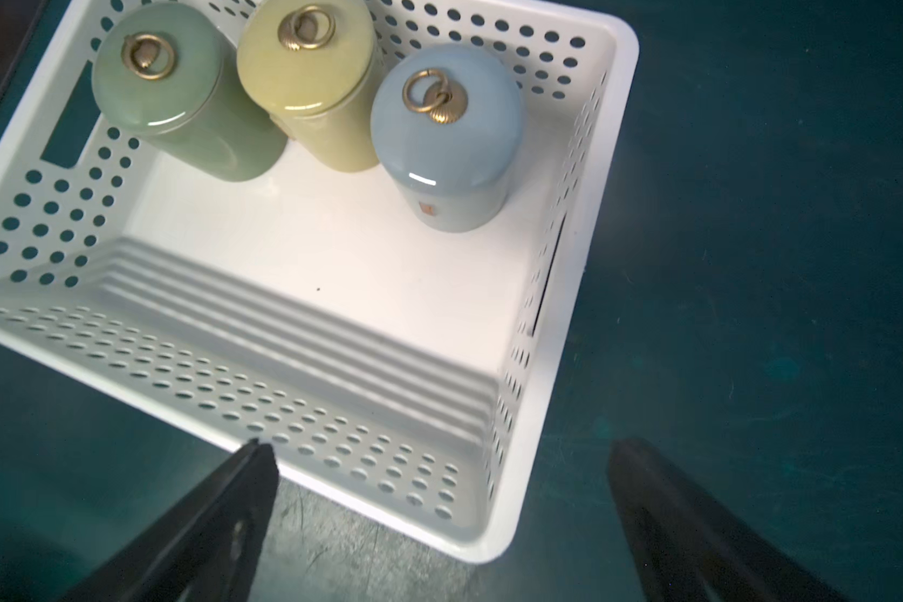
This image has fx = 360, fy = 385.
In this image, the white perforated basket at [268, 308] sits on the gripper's left.
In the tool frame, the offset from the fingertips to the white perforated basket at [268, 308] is 5 inches to the left, 2 inches down and 6 inches forward.
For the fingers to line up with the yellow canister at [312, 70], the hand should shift 3 inches to the left.
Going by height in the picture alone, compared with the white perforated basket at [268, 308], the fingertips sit lower.
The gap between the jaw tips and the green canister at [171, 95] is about 9 inches.
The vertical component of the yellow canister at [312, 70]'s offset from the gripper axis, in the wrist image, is 3 inches up.
